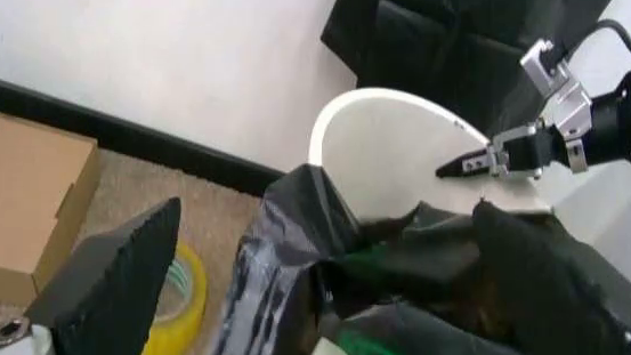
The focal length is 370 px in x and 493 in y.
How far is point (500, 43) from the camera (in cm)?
43.3
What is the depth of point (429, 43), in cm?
43.2
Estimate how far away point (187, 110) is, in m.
0.526
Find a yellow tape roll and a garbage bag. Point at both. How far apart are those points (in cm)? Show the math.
Yellow tape roll: at (174, 333), depth ≈ 41.6 cm
Garbage bag: at (437, 15), depth ≈ 41.6 cm
Offset in the image plane ≈ 40.1 cm
Depth offset = 41.6 − 41.6 = 0.0 cm
Total distance = √(offset in the image plane² + depth offset²) = √(40.1² + 0.0²) = 40.1 cm
